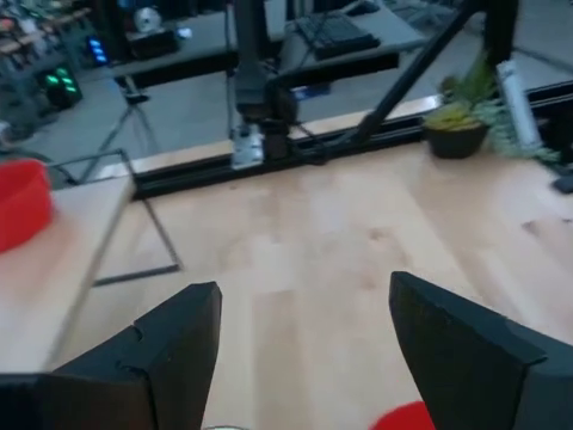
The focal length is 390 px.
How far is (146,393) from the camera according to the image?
5.7cm

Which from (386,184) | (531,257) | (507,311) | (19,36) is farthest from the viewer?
(19,36)

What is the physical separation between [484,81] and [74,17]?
5.292 metres

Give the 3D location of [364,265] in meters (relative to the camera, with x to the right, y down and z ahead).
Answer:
(0.091, 0.059, 0.458)

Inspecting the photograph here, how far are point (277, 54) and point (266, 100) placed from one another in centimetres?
50.1

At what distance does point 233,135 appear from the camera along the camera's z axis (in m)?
0.779

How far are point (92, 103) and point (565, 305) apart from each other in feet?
15.671

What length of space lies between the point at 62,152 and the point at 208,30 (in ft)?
8.941

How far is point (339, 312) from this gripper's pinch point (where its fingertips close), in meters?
0.314

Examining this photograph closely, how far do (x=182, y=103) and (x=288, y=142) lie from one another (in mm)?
3237

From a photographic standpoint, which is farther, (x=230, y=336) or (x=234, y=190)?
(x=234, y=190)

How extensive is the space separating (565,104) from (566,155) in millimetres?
95

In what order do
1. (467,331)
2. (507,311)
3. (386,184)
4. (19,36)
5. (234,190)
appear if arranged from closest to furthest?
(467,331)
(507,311)
(386,184)
(234,190)
(19,36)

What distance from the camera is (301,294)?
0.438 metres

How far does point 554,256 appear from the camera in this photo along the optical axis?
42.4 centimetres

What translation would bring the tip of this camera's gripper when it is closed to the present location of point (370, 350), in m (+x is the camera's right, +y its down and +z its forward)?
(0.075, 0.108, 0.258)

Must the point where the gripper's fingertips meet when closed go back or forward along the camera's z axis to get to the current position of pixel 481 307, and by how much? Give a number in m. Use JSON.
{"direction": "back", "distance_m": 0.027}

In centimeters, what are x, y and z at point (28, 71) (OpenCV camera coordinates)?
(-276.6, -154.0, 396.4)

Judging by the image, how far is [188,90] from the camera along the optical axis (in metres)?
3.929

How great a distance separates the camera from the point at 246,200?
616mm

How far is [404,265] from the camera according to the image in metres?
0.448

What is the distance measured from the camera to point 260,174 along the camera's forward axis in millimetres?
673

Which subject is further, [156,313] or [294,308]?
[294,308]

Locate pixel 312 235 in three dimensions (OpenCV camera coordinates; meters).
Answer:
(0.033, 0.028, 0.517)

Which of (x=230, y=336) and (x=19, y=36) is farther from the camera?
(x=19, y=36)

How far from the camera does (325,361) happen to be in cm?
36.6

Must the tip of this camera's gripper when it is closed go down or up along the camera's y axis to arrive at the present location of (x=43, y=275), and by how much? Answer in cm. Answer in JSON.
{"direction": "down", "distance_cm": 2.9}
